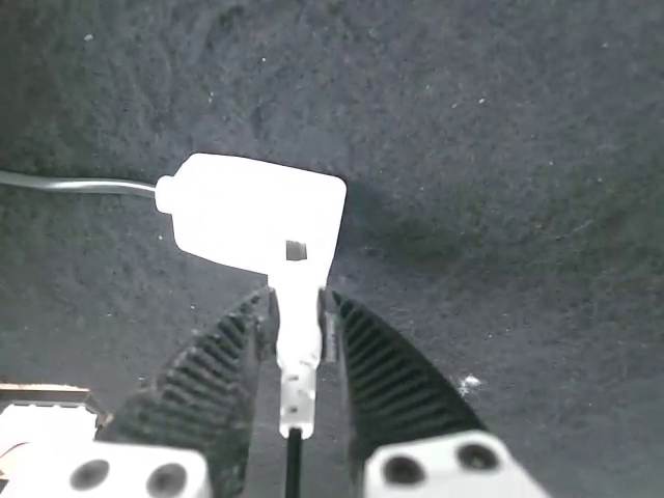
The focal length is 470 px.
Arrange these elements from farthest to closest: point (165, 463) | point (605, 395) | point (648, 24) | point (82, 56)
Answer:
point (605, 395), point (82, 56), point (648, 24), point (165, 463)

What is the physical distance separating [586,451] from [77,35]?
9.42 inches

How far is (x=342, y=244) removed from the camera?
0.515 feet

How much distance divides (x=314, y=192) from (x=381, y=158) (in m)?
0.022

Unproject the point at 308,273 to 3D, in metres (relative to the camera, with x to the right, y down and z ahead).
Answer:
(-0.005, 0.009, 0.137)

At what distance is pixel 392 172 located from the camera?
13.9 cm

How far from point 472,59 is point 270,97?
0.054 m

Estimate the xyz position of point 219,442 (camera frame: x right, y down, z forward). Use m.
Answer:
(-0.018, 0.034, 0.081)

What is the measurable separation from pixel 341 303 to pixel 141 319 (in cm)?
10.6

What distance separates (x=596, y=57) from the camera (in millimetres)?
113

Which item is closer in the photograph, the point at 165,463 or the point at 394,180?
the point at 165,463

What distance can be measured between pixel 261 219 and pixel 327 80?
0.144 ft

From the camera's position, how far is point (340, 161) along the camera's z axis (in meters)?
0.140

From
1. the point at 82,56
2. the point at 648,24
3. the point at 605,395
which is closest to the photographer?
the point at 648,24

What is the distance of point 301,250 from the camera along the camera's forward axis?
0.456ft

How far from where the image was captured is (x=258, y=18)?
0.120 meters

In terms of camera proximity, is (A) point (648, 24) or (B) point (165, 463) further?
(A) point (648, 24)

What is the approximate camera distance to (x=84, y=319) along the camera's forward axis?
0.665 ft

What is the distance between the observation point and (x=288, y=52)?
12.4 centimetres

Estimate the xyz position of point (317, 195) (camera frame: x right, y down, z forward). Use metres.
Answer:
(-0.002, -0.014, 0.138)

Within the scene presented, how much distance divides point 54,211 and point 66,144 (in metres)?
0.030

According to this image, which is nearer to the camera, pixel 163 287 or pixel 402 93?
pixel 402 93

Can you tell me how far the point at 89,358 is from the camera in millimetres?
218
